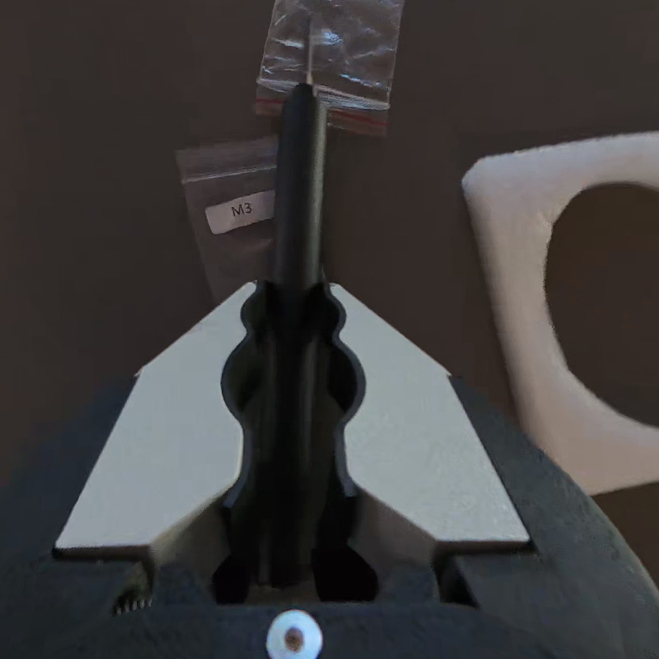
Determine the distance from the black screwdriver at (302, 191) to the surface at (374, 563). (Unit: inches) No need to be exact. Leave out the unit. 5
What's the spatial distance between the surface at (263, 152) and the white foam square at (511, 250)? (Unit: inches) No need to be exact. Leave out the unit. 4
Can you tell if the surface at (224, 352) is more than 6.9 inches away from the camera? no
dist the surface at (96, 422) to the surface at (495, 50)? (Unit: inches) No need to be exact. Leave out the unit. 8
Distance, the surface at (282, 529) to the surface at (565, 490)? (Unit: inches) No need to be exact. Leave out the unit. 4
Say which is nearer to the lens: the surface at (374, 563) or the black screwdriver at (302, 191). surface at (374, 563)
